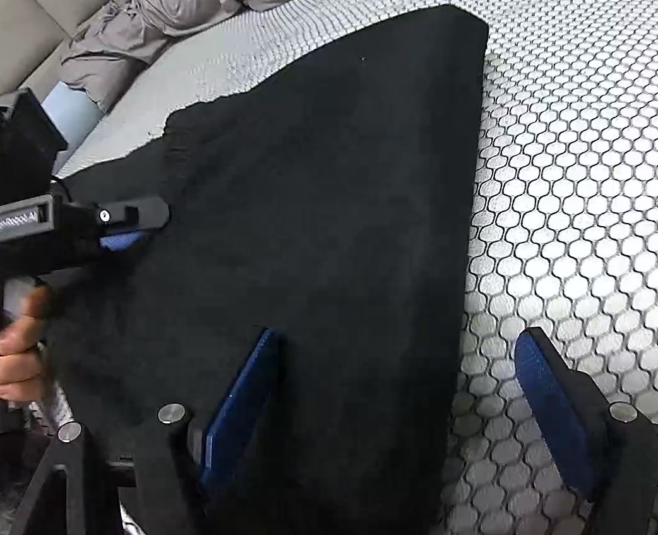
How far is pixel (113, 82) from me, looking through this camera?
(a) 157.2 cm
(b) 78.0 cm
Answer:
b
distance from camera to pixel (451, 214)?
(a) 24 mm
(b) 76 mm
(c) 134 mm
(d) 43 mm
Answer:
c
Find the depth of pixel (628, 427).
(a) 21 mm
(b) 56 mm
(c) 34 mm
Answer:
b
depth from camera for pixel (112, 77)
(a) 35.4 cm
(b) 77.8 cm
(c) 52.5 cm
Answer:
b
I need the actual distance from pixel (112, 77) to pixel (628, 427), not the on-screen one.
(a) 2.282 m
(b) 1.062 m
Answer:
b
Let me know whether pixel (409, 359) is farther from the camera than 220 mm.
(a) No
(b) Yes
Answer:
a
